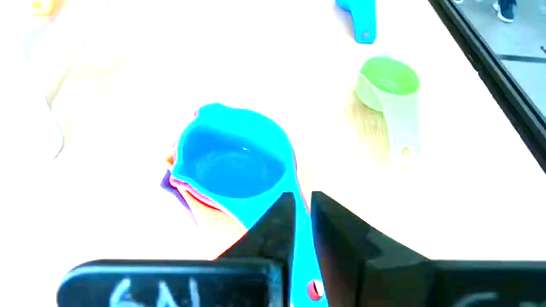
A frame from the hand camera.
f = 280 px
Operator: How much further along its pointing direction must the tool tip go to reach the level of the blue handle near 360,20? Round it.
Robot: Approx. 32 cm.
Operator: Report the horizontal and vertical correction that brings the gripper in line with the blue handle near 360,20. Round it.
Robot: Right: 11 cm; up: 10 cm.
